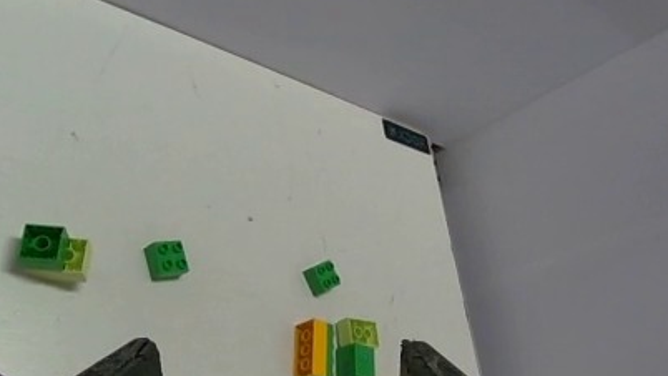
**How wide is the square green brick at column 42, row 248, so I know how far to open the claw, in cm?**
3.9 centimetres

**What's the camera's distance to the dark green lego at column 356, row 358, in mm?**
728 millimetres

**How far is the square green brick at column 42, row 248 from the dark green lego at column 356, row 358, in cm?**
35.5 centimetres

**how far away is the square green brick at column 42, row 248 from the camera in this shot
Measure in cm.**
52.7 centimetres

